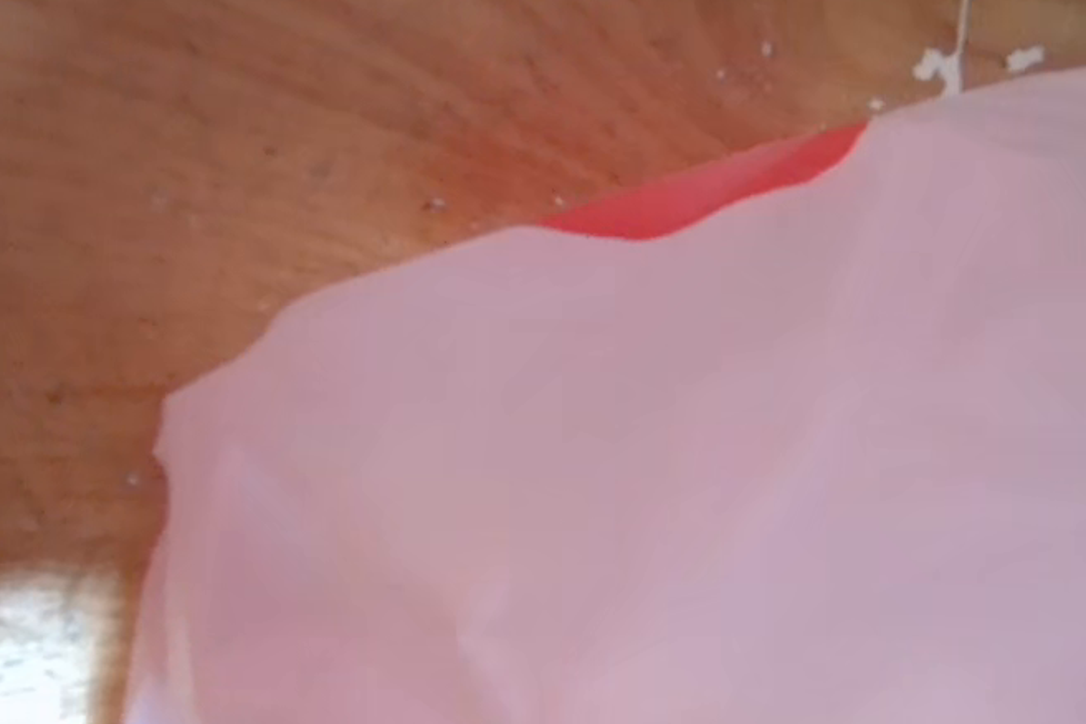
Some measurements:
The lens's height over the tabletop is 0.106 meters.
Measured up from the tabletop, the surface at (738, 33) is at 0.000 meters.
